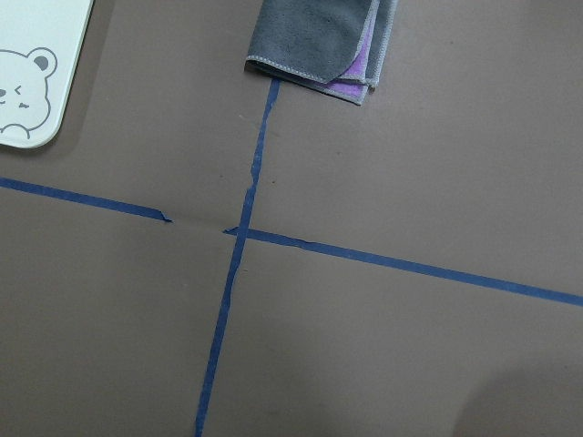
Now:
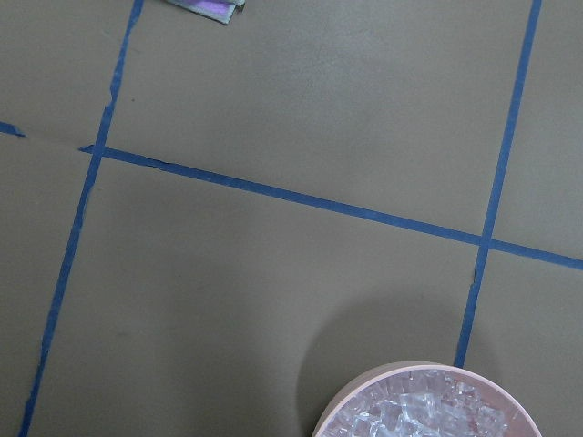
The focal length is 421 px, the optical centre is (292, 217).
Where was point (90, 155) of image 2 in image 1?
[235, 237]
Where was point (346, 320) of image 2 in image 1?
[492, 392]
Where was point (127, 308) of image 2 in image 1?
[277, 386]
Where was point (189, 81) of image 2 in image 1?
[327, 161]
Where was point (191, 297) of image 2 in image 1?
[338, 374]
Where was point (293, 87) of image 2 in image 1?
[428, 163]
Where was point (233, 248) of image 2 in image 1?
[377, 324]
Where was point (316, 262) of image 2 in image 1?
[459, 336]
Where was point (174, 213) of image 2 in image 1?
[318, 291]
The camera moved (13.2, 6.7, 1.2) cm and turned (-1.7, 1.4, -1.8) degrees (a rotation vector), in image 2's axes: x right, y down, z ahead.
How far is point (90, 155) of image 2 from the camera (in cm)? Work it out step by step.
Same point in image 1: (235, 237)
Lens distortion: small
With the camera's turn undone = (235, 237) rotated by (1.7, -1.4, 1.8) degrees = (224, 223)
Disparity in x = 224 - 90 = 134 px
Pixels from centre = 224 - 292 = -68 px
Depth = (focal length × move right - pixels from centre × move ahead) / disparity = (421 × 13.2 - (-68) × 1.2) / 134 = (5557.2 - (-81.6)) / 134 = 5638.8 / 134 = 42.1 cm
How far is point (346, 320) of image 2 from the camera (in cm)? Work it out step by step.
Same point in image 1: (492, 392)
Lens distortion: small
With the camera's turn undone = (492, 392) rotated by (1.7, -1.4, 1.8) degrees = (472, 382)
Disparity in x = 472 - 346 = 126 px
Pixels from centre = 472 - 292 = 180 px
Depth = (focal length × move right - pixels from centre × move ahead) / disparity = (421 × 13.2 - 180 × 1.2) / 126 = (5557.2 - 216) / 126 = 5341.2 / 126 = 42.4 cm
